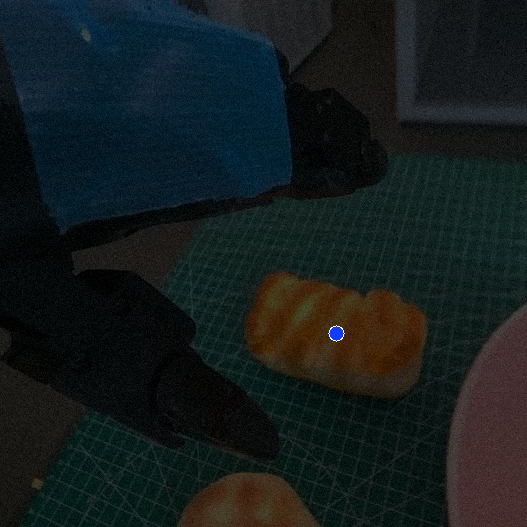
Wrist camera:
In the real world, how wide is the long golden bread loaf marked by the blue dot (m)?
0.058 m
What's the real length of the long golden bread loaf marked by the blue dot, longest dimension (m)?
0.108 m
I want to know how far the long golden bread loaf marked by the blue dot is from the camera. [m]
0.244 m
